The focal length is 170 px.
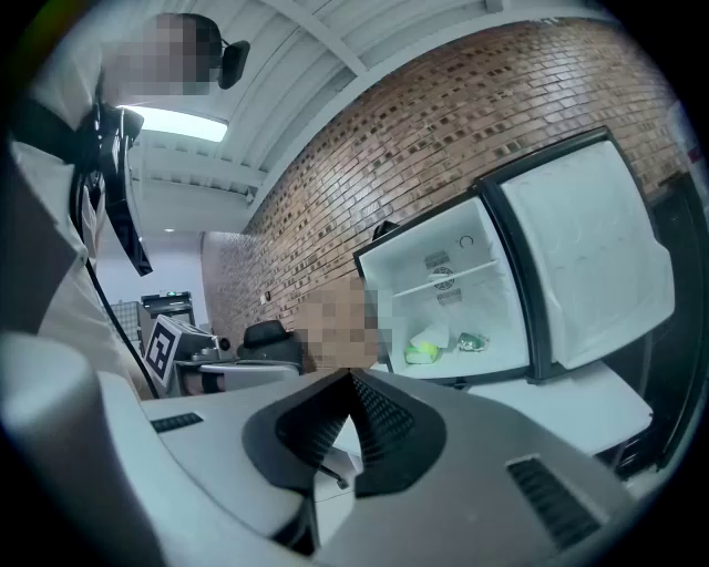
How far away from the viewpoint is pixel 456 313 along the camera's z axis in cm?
53.8

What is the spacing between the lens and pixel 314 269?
3.902 ft

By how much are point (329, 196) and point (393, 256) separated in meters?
0.731

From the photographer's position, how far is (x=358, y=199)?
0.917m

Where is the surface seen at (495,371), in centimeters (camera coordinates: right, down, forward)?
(34.3, 21.6, 30.3)

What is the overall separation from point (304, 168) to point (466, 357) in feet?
5.157

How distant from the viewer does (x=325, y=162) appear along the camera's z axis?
3.428 ft

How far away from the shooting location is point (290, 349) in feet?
3.893

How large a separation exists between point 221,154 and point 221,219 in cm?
76.4

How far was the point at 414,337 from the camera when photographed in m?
0.558

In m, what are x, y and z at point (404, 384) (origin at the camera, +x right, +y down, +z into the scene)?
(0.028, 0.056, 0.081)

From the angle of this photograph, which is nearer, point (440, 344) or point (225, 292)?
point (440, 344)

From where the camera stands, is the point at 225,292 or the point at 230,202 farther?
the point at 225,292

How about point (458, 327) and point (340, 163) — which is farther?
point (340, 163)

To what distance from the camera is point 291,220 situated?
1.310m

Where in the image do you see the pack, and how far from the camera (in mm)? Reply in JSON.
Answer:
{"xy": [422, 352], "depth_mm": 497}

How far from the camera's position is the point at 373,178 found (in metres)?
0.846

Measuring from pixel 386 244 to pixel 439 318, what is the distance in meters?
0.348
